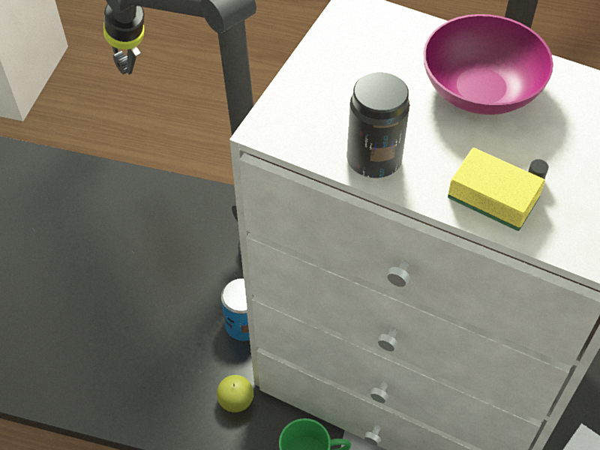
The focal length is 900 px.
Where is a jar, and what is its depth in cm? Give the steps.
Position in the image: (377, 124)
Opposite edges: (374, 177), (382, 72)
Size in pixels = √((382 - 374)² + (177 - 72)²) = 105 px
Physical size ≈ 12.4 cm
Depth = focal length · physical size / size in pixels = 900 · 12.4 / 105 = 106.3 cm
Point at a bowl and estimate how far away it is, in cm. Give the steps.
Position in the image: (487, 63)
Opposite edges: (424, 64), (553, 64)
Size in pixels = 553 - 424 = 129 px
Physical size ≈ 15.6 cm
Depth = focal length · physical size / size in pixels = 900 · 15.6 / 129 = 108.8 cm
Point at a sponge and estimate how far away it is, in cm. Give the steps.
Position in the image: (496, 189)
Opposite edges: (457, 170), (533, 206)
Size in pixels = √((533 - 457)² + (206 - 170)²) = 84 px
Physical size ≈ 9.3 cm
Depth = focal length · physical size / size in pixels = 900 · 9.3 / 84 = 99.6 cm
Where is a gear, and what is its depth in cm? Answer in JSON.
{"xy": [121, 61], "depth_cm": 176.8}
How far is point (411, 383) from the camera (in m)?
1.313
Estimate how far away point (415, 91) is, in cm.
113.0
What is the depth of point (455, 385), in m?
1.268
